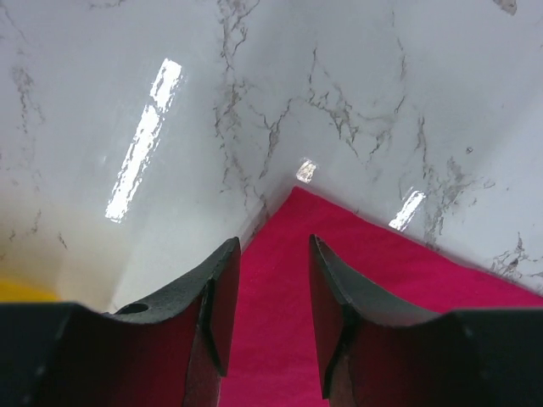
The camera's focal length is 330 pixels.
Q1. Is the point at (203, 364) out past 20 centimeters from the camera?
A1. No

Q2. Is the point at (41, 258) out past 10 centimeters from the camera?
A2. Yes

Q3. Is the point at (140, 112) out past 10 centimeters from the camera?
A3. Yes

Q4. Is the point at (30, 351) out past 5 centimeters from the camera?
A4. No

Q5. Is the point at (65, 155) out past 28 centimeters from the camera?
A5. No

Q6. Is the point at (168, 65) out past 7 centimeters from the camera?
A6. Yes

